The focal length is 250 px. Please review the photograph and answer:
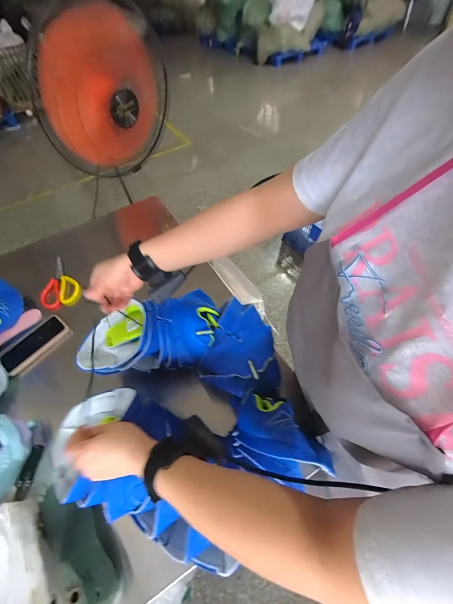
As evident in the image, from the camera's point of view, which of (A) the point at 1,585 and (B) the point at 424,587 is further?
(A) the point at 1,585

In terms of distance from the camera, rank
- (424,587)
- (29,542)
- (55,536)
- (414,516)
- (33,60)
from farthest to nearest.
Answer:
(33,60) → (55,536) → (29,542) → (414,516) → (424,587)

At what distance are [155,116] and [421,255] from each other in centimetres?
113.0

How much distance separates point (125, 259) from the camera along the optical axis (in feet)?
1.308

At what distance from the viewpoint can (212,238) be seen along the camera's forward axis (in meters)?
0.371

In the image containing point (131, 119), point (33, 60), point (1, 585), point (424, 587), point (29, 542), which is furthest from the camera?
point (131, 119)

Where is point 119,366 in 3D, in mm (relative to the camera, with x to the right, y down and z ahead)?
(-191, 115, 445)

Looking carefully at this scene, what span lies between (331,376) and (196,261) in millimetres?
276

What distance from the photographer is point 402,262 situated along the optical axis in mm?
185

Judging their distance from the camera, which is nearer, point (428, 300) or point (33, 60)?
point (428, 300)

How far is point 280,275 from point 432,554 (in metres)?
1.613

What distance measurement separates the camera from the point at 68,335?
2.145ft

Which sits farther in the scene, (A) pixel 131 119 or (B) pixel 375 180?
(A) pixel 131 119

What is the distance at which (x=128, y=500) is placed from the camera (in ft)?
1.113

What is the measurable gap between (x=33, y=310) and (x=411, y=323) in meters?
0.860

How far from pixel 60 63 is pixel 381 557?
1.235 m

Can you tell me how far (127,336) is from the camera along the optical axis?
19.05 inches

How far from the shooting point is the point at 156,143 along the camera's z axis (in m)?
1.099

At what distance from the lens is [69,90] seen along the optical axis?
88.8cm

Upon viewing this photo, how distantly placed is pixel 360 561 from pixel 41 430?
628 millimetres

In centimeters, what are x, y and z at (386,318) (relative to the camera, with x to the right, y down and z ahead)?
(11.9, 1.2, 18.5)

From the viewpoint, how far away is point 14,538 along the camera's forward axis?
359 mm

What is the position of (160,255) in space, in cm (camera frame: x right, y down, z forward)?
(-10.3, -7.3, 38.9)
